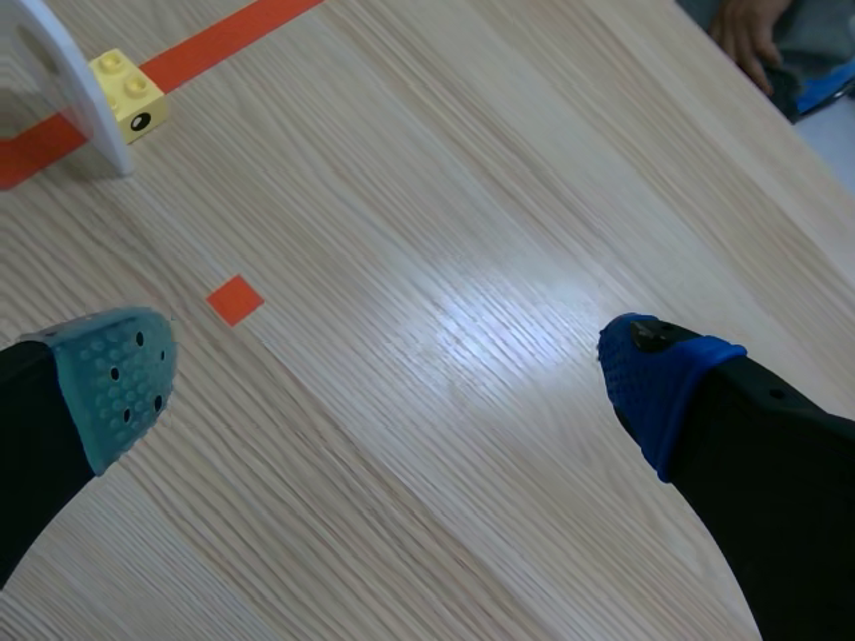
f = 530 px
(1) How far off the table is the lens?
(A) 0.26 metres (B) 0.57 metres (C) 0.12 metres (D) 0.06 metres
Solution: (A) 0.26 metres
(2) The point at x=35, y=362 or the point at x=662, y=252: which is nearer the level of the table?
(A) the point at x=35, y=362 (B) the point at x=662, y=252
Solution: (B) the point at x=662, y=252
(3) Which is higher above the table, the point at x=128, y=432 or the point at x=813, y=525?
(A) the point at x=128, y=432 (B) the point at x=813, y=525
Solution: (B) the point at x=813, y=525
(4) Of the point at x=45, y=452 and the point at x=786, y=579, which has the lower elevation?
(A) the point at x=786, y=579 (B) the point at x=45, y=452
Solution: (B) the point at x=45, y=452
